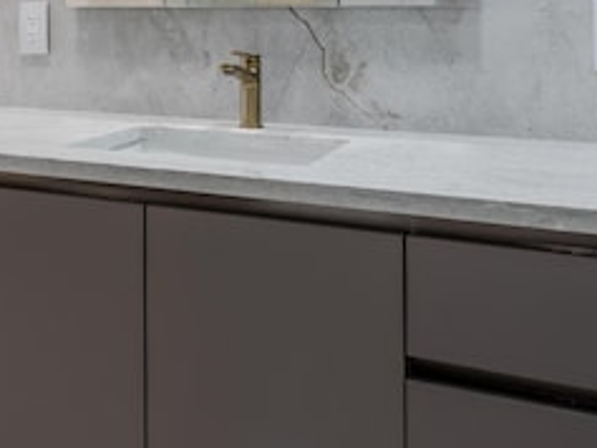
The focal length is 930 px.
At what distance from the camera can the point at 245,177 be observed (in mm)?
1308

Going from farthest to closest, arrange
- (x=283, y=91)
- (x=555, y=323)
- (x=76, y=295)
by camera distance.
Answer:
(x=283, y=91), (x=76, y=295), (x=555, y=323)

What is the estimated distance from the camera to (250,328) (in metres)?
1.35

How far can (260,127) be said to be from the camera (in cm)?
185

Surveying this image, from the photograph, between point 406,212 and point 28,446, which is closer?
point 406,212

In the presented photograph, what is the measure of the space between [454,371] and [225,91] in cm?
87

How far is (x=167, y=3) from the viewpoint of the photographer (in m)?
1.92

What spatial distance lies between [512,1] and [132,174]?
795 mm

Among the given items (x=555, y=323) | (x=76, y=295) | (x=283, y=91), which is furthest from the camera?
(x=283, y=91)

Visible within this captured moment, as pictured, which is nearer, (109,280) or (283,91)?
(109,280)

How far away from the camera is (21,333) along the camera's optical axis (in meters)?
1.47

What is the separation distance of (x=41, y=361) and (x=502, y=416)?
2.23ft

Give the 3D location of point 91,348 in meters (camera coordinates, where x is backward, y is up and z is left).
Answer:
(-1.43, -0.19, 0.32)

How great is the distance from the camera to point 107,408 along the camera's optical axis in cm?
144

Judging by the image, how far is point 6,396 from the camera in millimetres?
1498

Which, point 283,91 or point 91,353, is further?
point 283,91

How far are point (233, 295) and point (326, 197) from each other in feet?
0.67

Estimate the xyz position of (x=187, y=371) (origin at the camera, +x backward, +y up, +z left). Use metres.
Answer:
(-1.39, -0.21, 0.16)

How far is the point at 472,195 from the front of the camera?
4.01 feet

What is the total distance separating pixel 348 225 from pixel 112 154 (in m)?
0.39

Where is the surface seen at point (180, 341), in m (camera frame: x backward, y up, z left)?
(-1.38, -0.17, 0.17)

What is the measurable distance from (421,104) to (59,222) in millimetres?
747

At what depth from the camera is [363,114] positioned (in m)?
1.85
